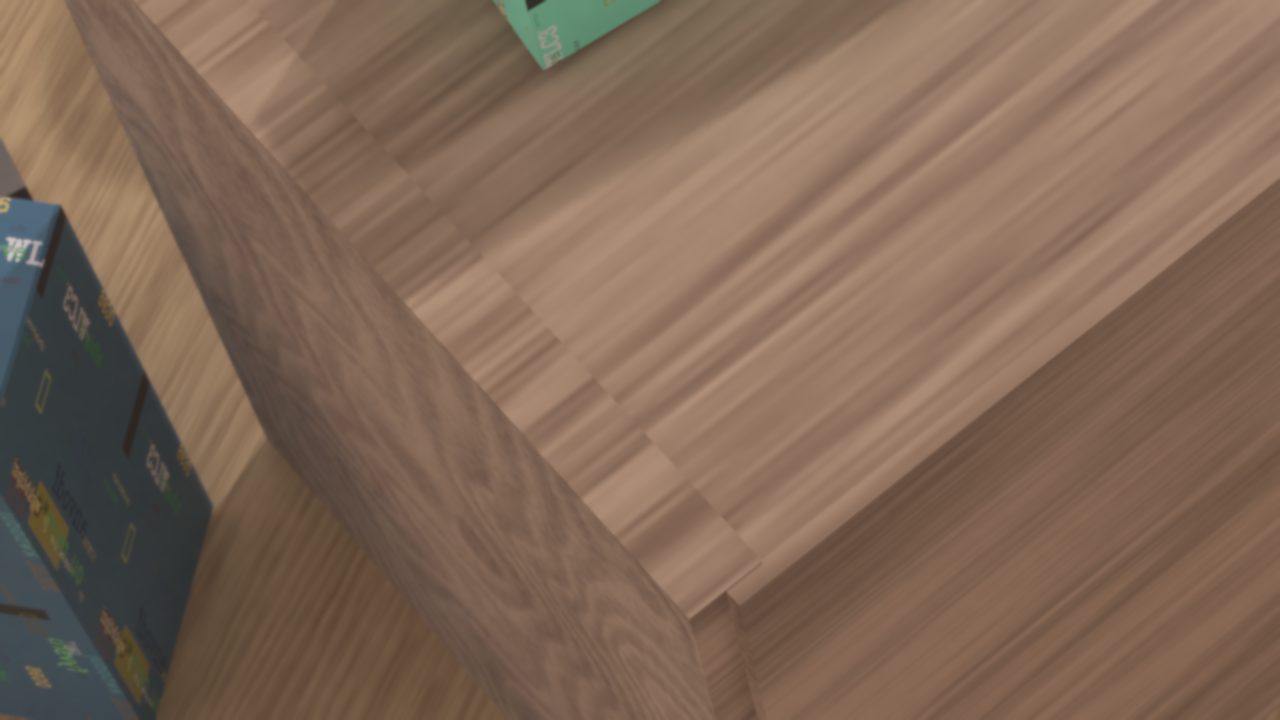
Question: From where this photo was taken, how far away is the spot at (1162,635)?
Answer: 33.2 inches

Question: How far apart, point to point, are the spot at (137,176) and the spot at (92,632)?
Answer: 6.4 inches

Question: Is the spot at (911,658) nearer the camera than the spot at (86,244) is? Return a boolean.
Answer: true

Question: How far into the scene is the spot at (718,600), counting from the camera?
Answer: 26.8 inches

Question: Which of these is closer to the viewer: the spot at (1205,639) or the spot at (137,176)?
Answer: the spot at (1205,639)

